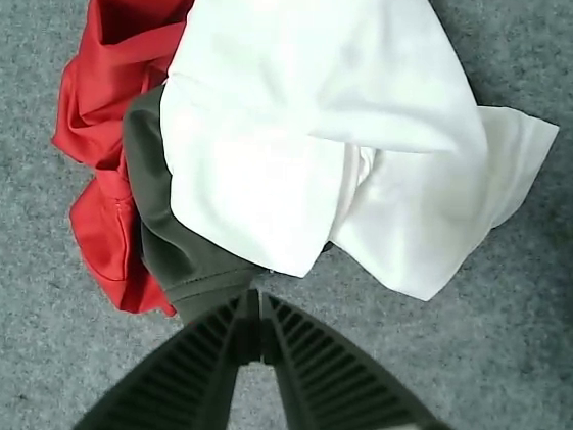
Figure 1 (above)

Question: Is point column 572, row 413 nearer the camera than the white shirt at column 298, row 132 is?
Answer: No.

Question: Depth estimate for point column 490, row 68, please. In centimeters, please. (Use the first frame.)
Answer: 27.2 cm.

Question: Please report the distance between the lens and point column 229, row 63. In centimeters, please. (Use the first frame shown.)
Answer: 17.8 cm.

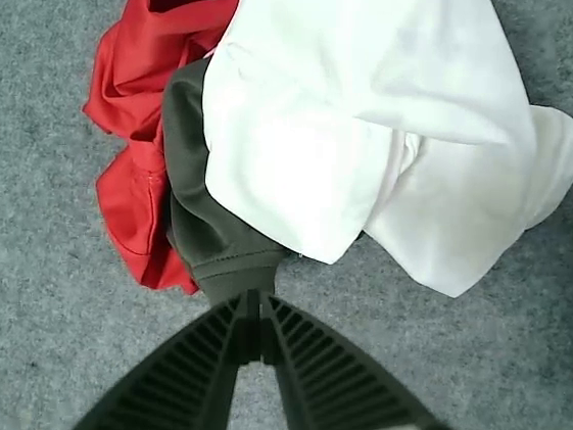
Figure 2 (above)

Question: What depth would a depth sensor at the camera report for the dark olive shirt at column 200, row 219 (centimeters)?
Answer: 22.9 cm.

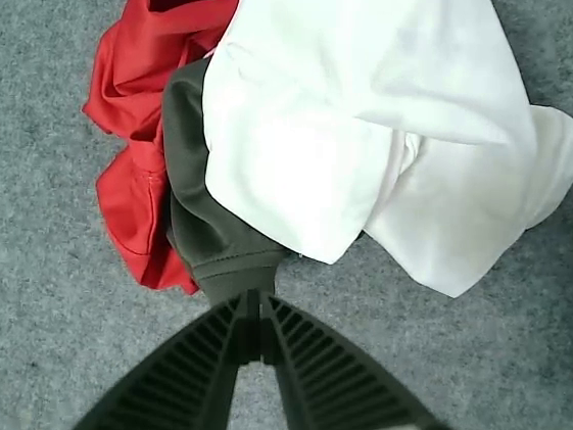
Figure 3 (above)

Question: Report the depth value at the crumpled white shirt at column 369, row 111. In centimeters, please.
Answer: 18.2 cm.

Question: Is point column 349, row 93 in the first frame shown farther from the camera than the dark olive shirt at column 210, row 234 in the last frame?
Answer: No.

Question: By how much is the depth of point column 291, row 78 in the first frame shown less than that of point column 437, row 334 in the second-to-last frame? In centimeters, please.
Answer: 8.6 cm.

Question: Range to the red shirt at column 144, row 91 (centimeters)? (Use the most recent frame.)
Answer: 27.1 cm.

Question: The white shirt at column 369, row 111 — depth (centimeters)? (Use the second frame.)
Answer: 18.2 cm.

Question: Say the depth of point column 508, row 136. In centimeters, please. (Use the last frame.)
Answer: 18.0 cm.

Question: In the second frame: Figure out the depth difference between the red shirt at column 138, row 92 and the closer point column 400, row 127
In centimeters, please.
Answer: 8.6 cm.

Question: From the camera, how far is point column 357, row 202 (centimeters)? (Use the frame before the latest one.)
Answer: 20.0 cm.

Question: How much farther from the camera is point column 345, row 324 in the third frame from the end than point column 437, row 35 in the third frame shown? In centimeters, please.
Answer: 9.1 cm.

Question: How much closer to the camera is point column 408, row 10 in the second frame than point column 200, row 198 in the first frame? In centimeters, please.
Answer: 3.9 cm.

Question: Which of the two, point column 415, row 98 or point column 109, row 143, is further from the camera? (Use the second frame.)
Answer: Point column 109, row 143.

